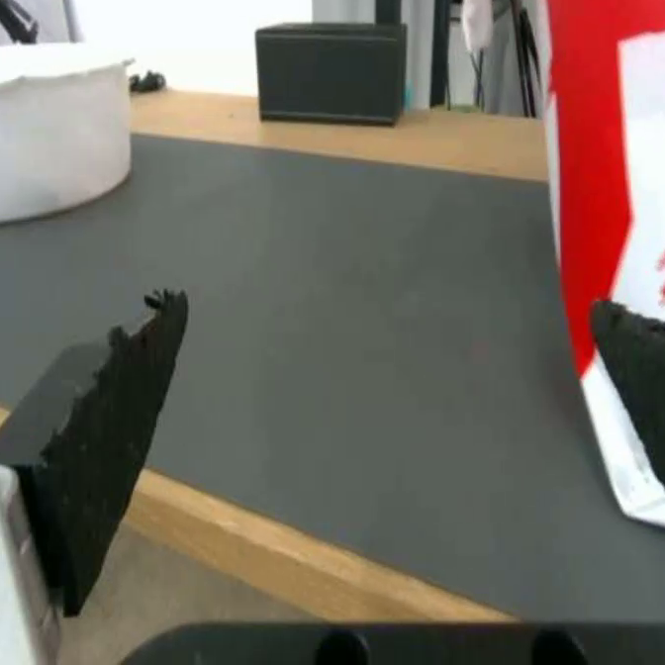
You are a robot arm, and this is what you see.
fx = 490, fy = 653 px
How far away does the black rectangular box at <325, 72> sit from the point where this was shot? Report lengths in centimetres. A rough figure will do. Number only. 68
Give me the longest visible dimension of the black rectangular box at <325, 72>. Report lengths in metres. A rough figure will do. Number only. 0.21
